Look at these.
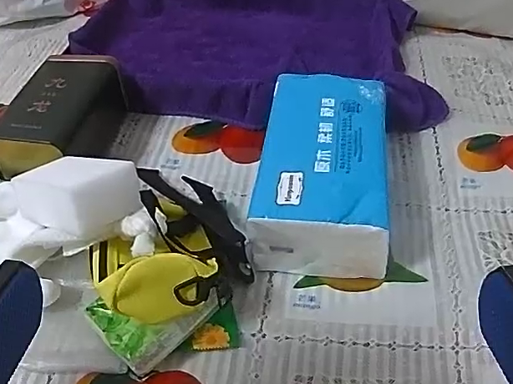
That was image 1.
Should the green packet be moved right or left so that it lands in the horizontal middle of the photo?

right

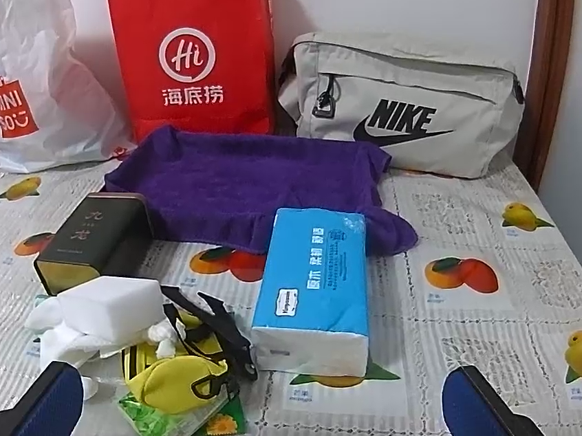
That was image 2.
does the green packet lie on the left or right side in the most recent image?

left

